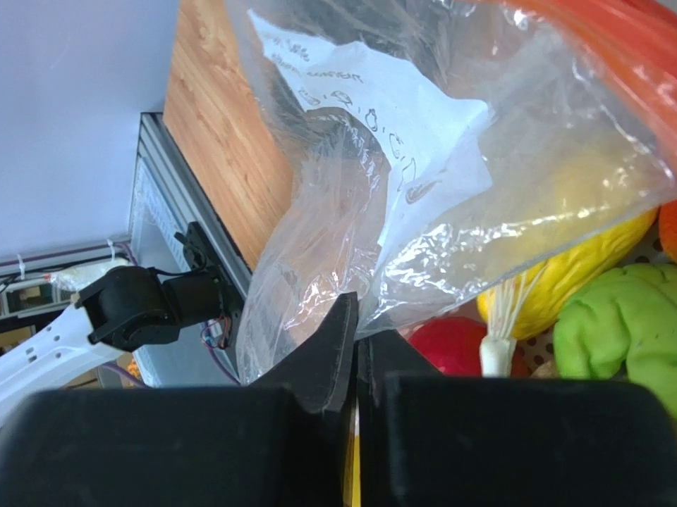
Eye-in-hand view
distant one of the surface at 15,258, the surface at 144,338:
surface at 15,258
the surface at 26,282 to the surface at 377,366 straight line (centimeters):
87.8
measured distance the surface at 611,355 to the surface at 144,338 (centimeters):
46.6
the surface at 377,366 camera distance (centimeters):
8.7
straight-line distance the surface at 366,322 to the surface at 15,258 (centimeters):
86.4
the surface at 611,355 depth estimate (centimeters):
16.8
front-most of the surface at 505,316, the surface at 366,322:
surface at 366,322
